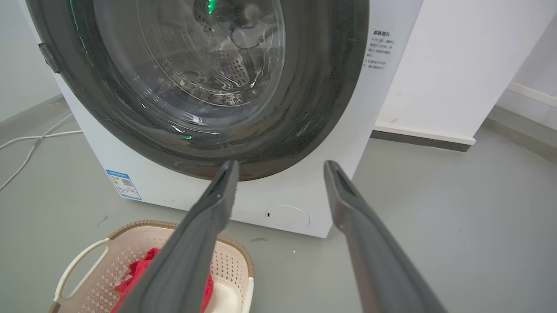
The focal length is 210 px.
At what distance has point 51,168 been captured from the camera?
759mm

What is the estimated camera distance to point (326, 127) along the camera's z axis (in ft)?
1.02

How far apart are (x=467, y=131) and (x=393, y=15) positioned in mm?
960

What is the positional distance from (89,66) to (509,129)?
5.569 feet

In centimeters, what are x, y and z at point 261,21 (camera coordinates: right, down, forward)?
(-2.3, -19.3, 30.9)

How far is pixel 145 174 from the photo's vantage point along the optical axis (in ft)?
1.77

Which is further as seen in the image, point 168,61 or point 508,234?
point 508,234

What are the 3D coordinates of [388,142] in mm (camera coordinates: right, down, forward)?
(524, -55, 1003)

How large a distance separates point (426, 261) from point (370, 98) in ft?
1.72

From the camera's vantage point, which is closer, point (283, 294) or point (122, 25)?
point (122, 25)

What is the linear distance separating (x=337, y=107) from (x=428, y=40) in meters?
0.73

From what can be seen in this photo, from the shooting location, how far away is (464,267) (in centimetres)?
55.7

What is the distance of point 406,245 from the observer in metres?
0.59

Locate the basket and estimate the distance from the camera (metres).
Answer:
(143,223), 0.444 metres

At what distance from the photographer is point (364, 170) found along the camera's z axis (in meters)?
0.84

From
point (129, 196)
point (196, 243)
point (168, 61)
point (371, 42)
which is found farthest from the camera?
point (129, 196)

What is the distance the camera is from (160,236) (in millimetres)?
465

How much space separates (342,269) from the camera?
54.3cm
